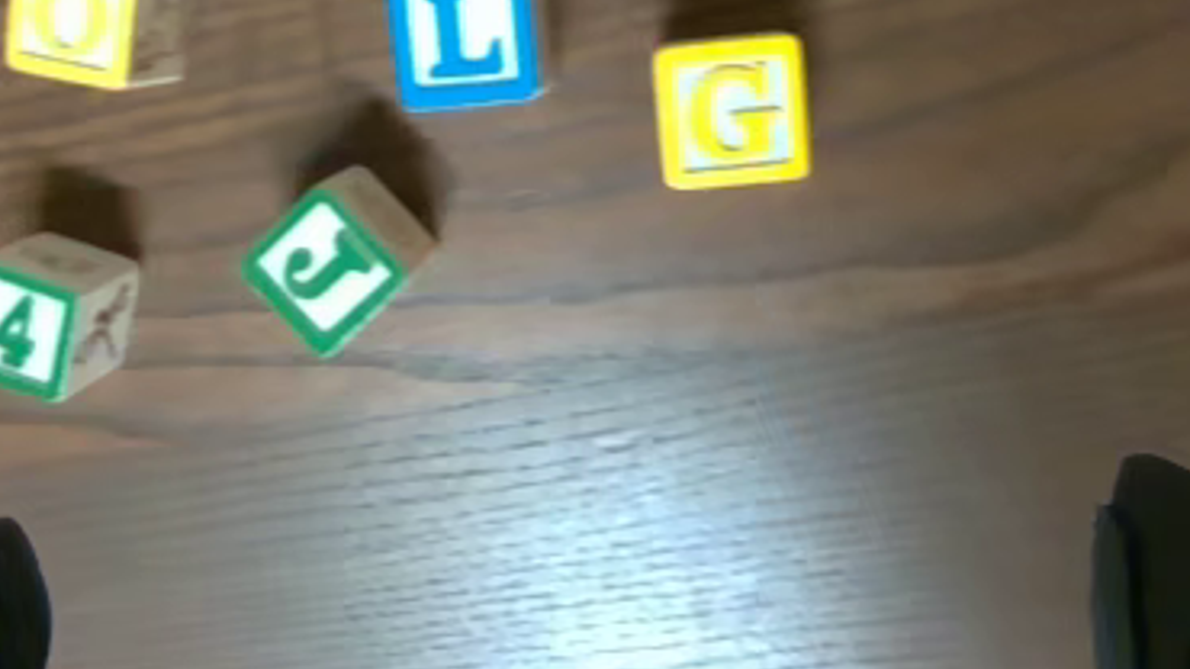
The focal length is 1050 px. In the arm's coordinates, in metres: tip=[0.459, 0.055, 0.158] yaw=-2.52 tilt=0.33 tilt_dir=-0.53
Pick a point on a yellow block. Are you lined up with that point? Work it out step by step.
Yellow block: pixel (731, 85)
Going straight down, the gripper lands at: (637, 258)
Offset right in the image ≈ 0.021 m
Offset up in the image ≈ 0.043 m
Image right, in the arm's axes = (cos(yaw), sin(yaw)) = (cos(-2.52), sin(-2.52)) = (-0.813, -0.582)
Image up, in the arm's axes = (-sin(yaw), cos(yaw)) = (0.582, -0.813)
Move = offset right × image right + offset up × image up = 0.021 × (-0.813, -0.582) + 0.043 × (0.582, -0.813) = (0.008, -0.047) m
Target = tip + move = (0.459, 0.055) + (0.008, -0.047) = (0.467, 0.008) m
Distance to move = √(0.008² + (-0.047)²) = 0.048 m
Lined up (within 0.02 m)? 0.048 ≥ 0.02, so no
